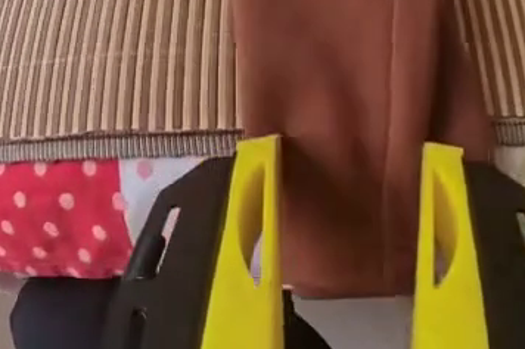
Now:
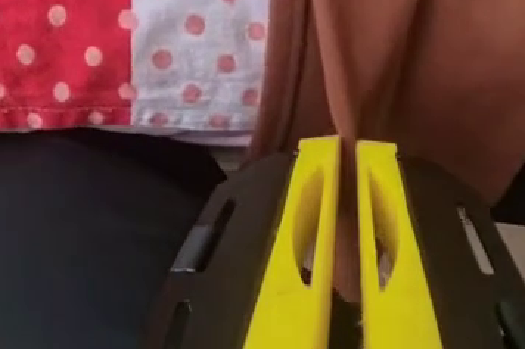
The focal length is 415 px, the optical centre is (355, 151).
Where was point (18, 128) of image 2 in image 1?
[63, 275]
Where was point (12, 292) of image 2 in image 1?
out of view
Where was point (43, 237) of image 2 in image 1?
out of view
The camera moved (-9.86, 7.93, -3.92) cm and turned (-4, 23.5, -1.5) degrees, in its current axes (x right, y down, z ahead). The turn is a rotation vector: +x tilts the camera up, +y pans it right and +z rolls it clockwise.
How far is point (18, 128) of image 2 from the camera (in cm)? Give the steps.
In image 1: (63, 275)
Lens distortion: too large to triangulate
Depth by eye ≈ 18.4 cm
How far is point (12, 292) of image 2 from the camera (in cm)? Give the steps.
In image 1: out of view, so can't triangulate
Depth by eye ≈ 16.5 cm
